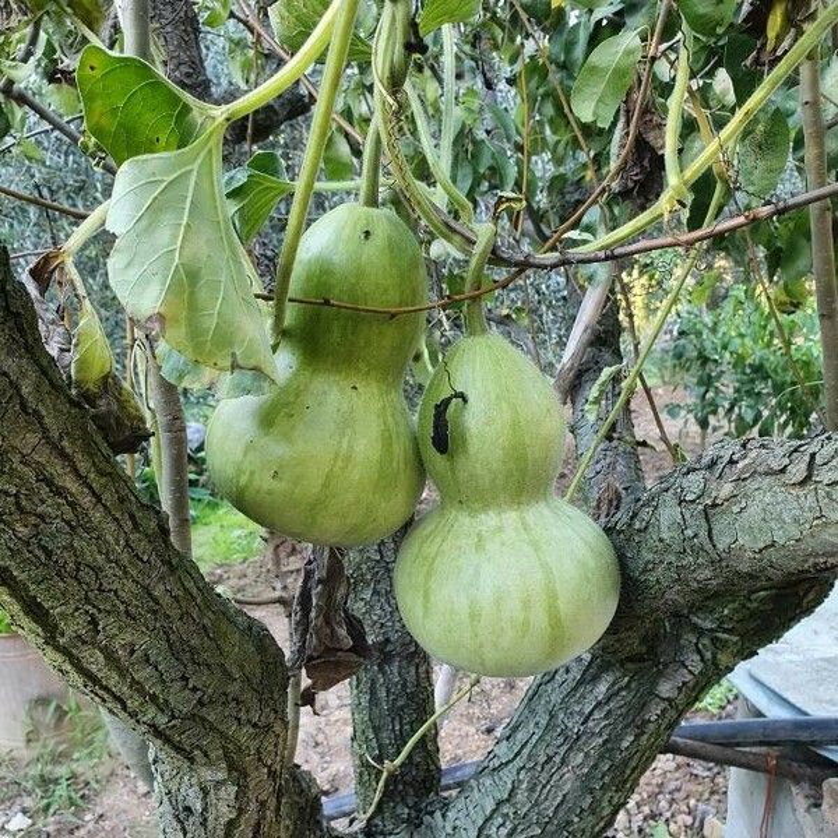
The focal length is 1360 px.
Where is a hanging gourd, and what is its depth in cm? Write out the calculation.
Pixel: (500, 520)
Opposite edges: (483, 243), (517, 675)
Size in pixels = sqrt((517 - 483)**2 + (675 - 243)**2) = 433 px
Actual size ~ 29.2 cm
Depth = focal length * actual size / size in pixels = 1360 * 29.2 / 433 = 91.7 cm
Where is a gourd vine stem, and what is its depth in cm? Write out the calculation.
Pixel: (645, 349)
Opposite edges: (567, 500), (724, 185)
Size in pixels = sqrt((724 - 567)**2 + (500 - 185)**2) = 352 px
Actual size ~ 28.0 cm
Depth = focal length * actual size / size in pixels = 1360 * 28.0 / 352 = 108.2 cm
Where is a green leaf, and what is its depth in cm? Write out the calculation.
Pixel: (187, 257)
Opposite edges: (148, 157), (226, 369)
Size in pixels = sqrt((226 - 148)**2 + (369 - 157)**2) = 226 px
Actual size ~ 13.0 cm
Depth = focal length * actual size / size in pixels = 1360 * 13.0 / 226 = 78.2 cm
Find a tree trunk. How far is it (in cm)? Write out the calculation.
Pixel: (388, 697)
Opposite edges: (375, 546), (400, 828)
Size in pixels = sqrt((400 - 375)**2 + (828 - 546)**2) = 283 px
Actual size ~ 28.8 cm
Depth = focal length * actual size / size in pixels = 1360 * 28.8 / 283 = 138.4 cm
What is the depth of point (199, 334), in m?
0.780
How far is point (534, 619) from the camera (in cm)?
89.9
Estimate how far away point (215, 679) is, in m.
0.976
